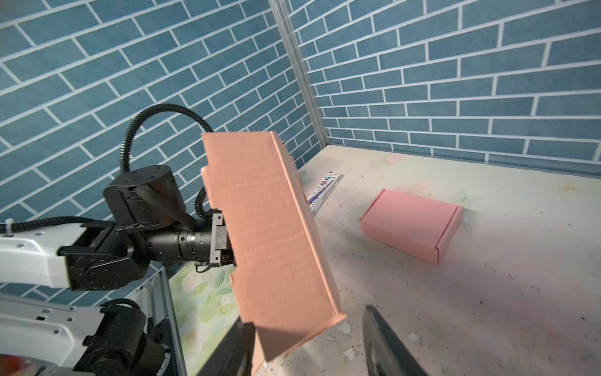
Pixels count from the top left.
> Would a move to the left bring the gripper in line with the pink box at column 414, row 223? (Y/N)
N.
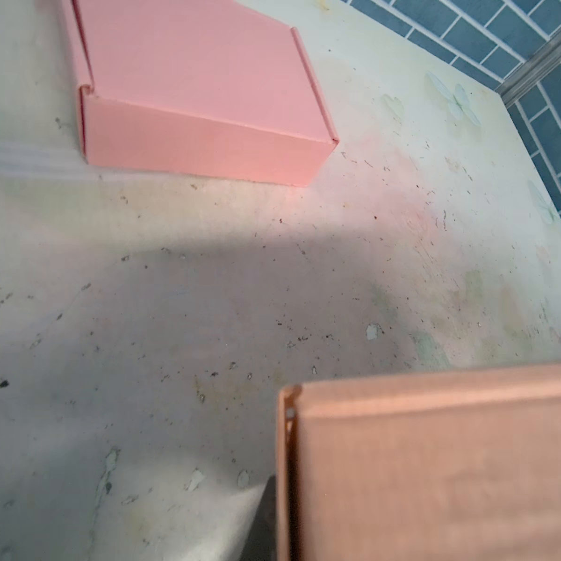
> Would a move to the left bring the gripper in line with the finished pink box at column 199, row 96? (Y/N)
Y.
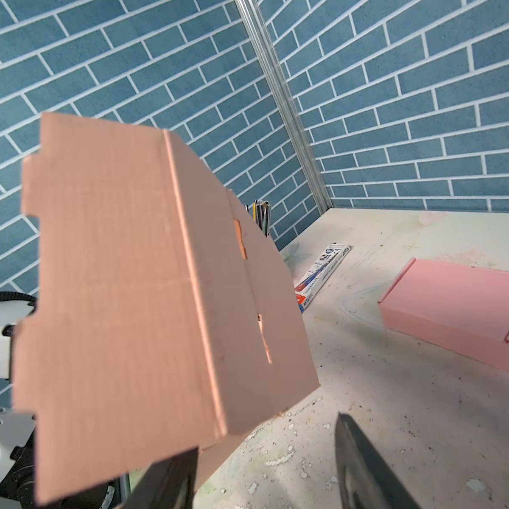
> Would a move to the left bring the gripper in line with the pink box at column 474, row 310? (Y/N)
N.
